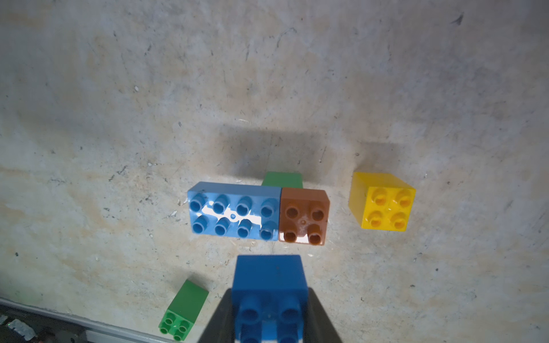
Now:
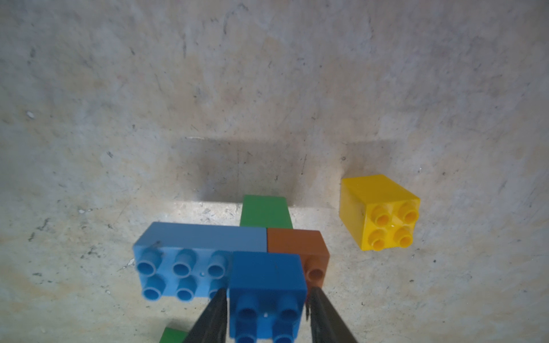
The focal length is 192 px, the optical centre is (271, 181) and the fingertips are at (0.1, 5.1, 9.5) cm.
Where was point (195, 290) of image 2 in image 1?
[227, 227]
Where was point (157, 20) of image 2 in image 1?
[232, 33]
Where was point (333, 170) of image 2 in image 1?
[347, 163]
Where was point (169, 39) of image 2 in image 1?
[238, 47]
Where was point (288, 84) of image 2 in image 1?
[319, 88]
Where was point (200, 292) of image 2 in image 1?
[230, 231]
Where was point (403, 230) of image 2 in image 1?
[399, 215]
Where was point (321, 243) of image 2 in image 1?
[324, 196]
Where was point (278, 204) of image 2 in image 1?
[295, 176]
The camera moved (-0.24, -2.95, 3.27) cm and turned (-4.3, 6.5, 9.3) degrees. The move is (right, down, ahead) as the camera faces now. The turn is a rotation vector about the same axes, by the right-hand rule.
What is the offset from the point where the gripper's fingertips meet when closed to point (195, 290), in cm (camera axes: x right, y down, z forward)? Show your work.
Match in image 1: (227, 227)
Lens distortion: small
Corrected for the turn = (227, 227) rotated by (4.3, -6.5, -9.3) degrees = (211, 222)
Parallax in y = 222 - 290 = -68 px
Pixels from centre = 222 - 181 = 41 px
Depth = (focal length * move down - pixels from centre * move ahead) / parallax = (192 * (-2.95) - 41 * 3.27) / (-68) = (-566.4 - 134.07) / (-68) = -700.47 / (-68) = 10.3 cm
Right of the camera ~ -4.1 cm
Down from the camera ~ 5.4 cm
Offset = (right, down, depth) - fingertips = (-4.1, 5.4, 10.3) - (0.1, 5.1, 9.5) = (-4.2, 0.3, 0.8) cm
Between the fingers? maybe
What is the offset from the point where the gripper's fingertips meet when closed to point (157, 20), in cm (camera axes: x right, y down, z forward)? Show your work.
Match in image 1: (232, 33)
Lens distortion: small, but non-square pixels can throw off triangulation
Estimated depth ~ 10.5 cm
Right of the camera ~ -6.2 cm
Down from the camera ~ -8.3 cm
Offset = (right, down, depth) - fingertips = (-6.2, -8.3, 10.5) - (0.1, 5.1, 9.5) = (-6.3, -13.4, 1.0) cm
Between the fingers? no
